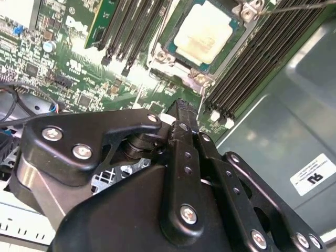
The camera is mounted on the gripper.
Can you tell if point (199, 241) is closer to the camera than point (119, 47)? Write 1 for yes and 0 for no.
1

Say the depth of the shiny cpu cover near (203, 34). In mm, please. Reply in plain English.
About 186 mm.

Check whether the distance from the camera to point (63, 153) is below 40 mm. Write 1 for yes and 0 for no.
0

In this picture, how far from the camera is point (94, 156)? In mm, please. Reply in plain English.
Approximately 71 mm.

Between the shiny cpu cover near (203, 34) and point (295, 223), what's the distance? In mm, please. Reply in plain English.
It's about 159 mm.

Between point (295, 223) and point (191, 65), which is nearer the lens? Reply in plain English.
Closer: point (295, 223)

